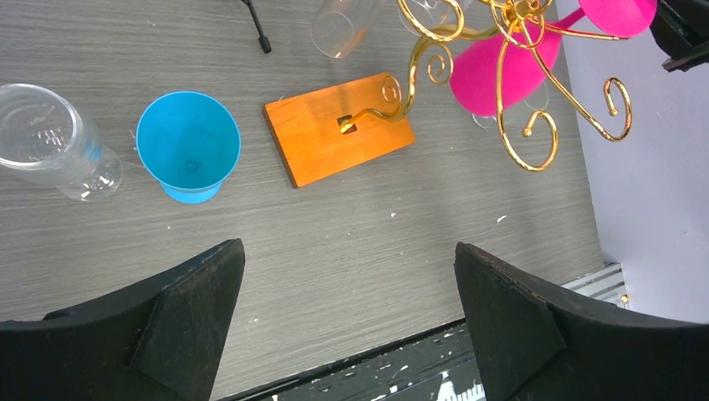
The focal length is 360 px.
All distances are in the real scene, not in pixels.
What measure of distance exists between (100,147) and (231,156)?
0.106 m

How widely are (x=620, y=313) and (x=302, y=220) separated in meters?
0.450

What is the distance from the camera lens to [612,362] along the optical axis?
59mm

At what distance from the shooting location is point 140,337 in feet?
0.255

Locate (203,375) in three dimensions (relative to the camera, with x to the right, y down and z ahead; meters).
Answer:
(-0.046, 0.053, 0.109)

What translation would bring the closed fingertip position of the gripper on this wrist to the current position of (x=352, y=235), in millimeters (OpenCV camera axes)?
(0, 31, 387)

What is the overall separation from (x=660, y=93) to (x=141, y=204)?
2.982 feet

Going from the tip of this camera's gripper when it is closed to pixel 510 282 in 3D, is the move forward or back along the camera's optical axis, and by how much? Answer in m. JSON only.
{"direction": "back", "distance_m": 0.052}

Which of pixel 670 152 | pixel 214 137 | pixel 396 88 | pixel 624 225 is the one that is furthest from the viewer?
pixel 624 225

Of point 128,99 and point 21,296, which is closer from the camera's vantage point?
point 21,296

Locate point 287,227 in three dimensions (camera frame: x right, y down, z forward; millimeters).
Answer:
(-92, 36, 495)

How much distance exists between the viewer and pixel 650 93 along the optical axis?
2.311 ft

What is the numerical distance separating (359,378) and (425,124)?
41.3 cm

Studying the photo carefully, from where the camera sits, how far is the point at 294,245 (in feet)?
1.632

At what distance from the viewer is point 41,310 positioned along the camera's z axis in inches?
14.74

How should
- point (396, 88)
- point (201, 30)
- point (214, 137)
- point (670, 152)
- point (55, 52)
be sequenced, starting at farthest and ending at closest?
1. point (670, 152)
2. point (396, 88)
3. point (201, 30)
4. point (55, 52)
5. point (214, 137)

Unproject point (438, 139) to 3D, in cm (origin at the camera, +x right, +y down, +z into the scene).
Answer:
(14.5, -10.7, 62.5)

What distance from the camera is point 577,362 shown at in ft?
0.223

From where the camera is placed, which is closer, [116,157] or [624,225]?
[116,157]

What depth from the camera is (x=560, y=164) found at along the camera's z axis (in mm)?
760

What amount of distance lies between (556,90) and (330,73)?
0.532 metres

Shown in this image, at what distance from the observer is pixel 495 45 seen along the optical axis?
35.4 cm

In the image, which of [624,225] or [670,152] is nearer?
[670,152]

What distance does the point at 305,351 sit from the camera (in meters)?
0.488

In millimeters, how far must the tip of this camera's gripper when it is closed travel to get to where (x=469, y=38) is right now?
241

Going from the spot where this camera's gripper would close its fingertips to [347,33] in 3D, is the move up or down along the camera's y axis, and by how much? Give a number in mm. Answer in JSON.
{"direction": "up", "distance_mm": 192}

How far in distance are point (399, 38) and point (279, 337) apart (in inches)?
20.07
